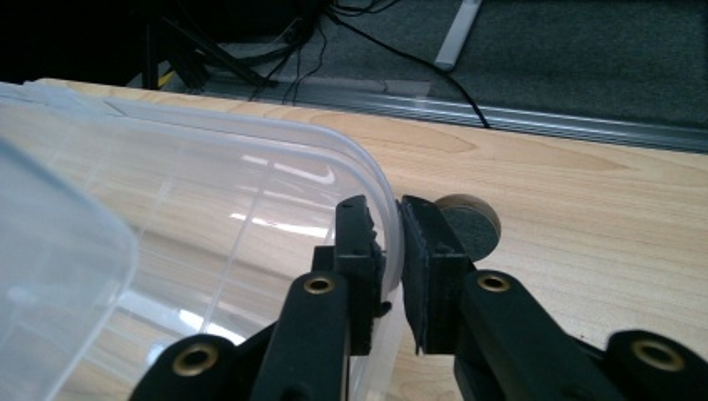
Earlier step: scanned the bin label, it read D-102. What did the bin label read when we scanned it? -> The bin label read D-102.
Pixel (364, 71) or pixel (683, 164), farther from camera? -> pixel (364, 71)
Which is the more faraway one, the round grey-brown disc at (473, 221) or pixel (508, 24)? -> pixel (508, 24)
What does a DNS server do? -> Translates domain names into IP addresses
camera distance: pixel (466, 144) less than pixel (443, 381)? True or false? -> false
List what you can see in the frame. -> Clear plastic container, black gripper, round dark disc-like object, wooden tabletop, black cables, grey carpet
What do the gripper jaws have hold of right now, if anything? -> The jaws are closed around the rim of a clear plastic container.
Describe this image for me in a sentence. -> A black two-jaw gripper is at the edge of a clear plastic container on a light wooden table, with a round dark object beside it and cables over grey carpet behind.
